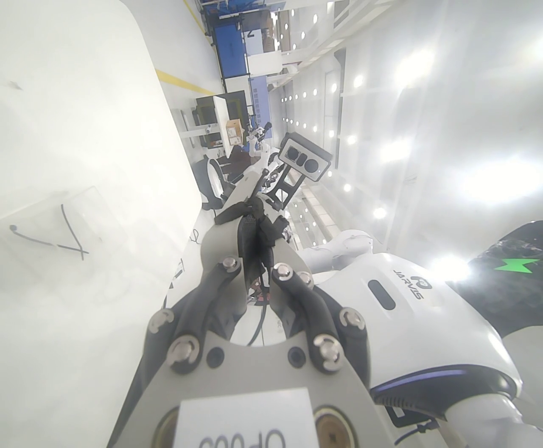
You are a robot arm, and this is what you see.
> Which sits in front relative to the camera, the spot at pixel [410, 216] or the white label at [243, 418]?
The white label at [243, 418].
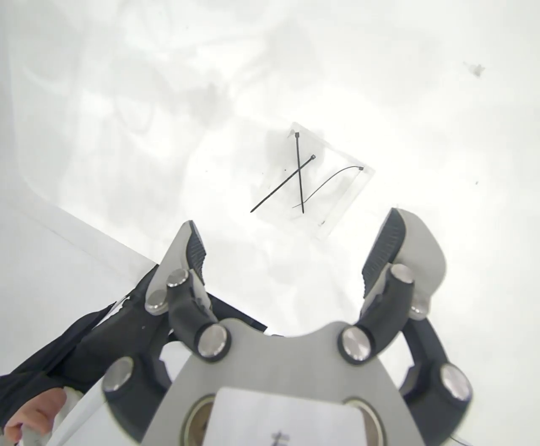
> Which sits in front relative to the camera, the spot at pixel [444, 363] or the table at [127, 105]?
The spot at pixel [444, 363].
